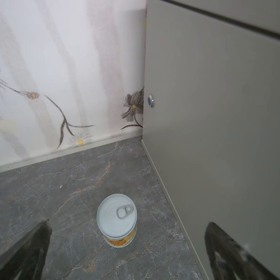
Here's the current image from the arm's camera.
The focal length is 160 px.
breadth of the floor can at (117, 217) ... 2.9 inches
depth of the floor can at (117, 217) ... 11.4 inches
